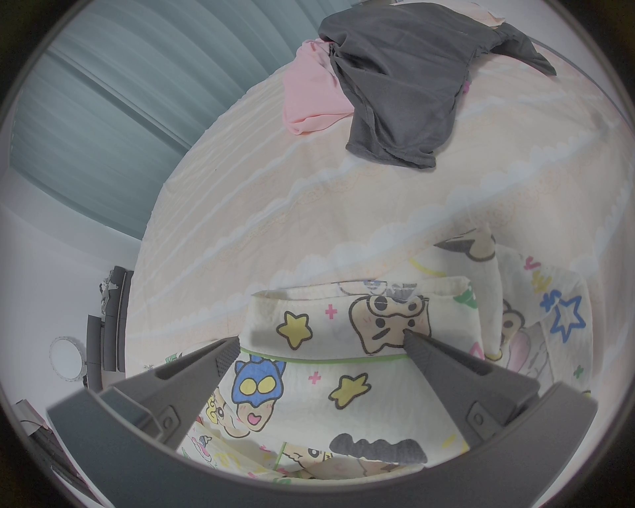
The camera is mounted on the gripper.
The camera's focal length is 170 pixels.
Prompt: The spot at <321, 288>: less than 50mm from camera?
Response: no

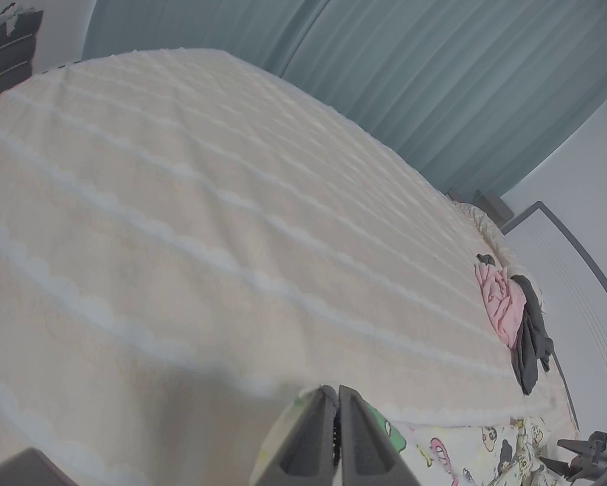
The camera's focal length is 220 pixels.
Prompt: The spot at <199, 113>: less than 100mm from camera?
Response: no

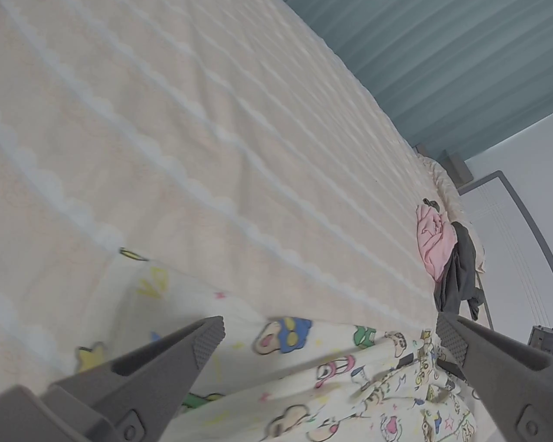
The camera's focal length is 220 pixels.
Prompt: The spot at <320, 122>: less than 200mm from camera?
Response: no

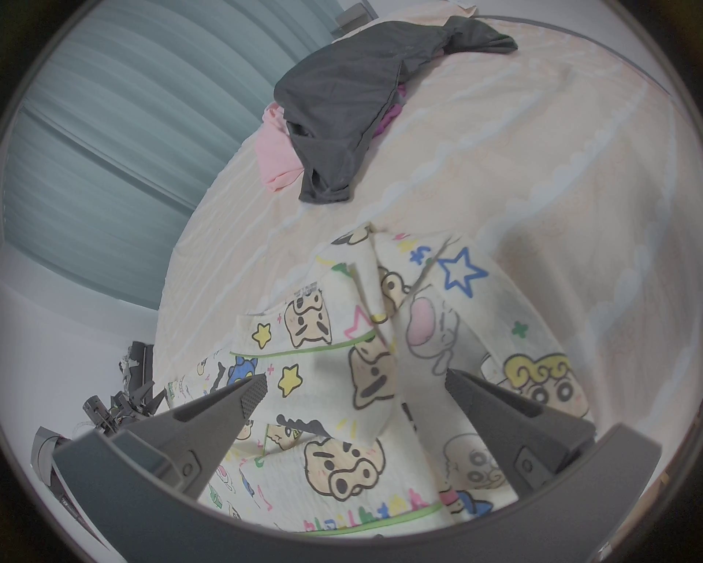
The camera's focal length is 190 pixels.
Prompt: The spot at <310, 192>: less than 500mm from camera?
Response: yes

